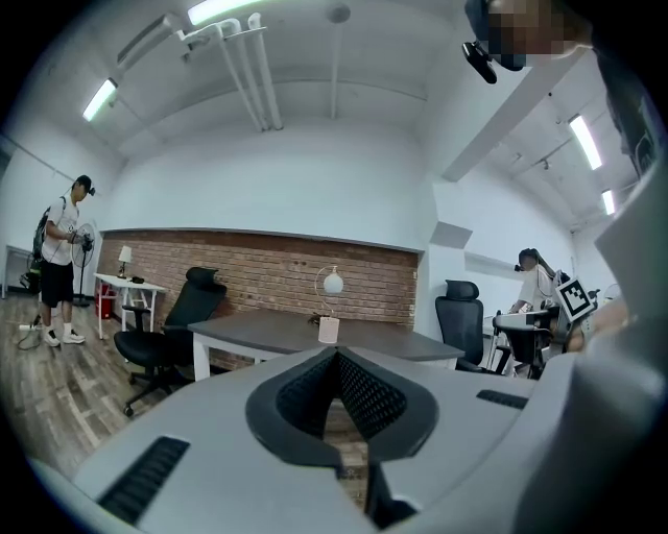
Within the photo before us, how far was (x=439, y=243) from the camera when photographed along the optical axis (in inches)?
50.21

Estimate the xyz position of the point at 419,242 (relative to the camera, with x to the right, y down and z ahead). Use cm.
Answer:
(77.9, -22.6, 133.9)

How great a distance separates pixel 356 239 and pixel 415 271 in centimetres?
68.0

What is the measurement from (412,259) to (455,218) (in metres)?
0.55

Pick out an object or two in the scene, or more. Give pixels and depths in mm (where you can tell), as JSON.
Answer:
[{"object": "person", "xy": [61, 261]}, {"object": "pen holder", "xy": [328, 330], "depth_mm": 662}]

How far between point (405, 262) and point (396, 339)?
867mm

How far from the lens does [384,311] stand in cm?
136.1

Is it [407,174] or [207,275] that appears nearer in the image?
[207,275]

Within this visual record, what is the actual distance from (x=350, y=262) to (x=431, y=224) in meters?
0.81

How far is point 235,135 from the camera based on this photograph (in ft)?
4.89

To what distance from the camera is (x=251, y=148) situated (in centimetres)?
145.0

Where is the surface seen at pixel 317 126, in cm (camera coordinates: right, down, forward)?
(-20.2, -171.7, 154.0)

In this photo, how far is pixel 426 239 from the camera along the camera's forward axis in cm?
131.1

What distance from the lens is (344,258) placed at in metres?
1.43

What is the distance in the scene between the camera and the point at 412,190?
1.43 meters

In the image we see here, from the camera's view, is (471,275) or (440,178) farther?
(471,275)

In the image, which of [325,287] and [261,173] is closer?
[325,287]

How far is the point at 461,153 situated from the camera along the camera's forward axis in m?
0.93
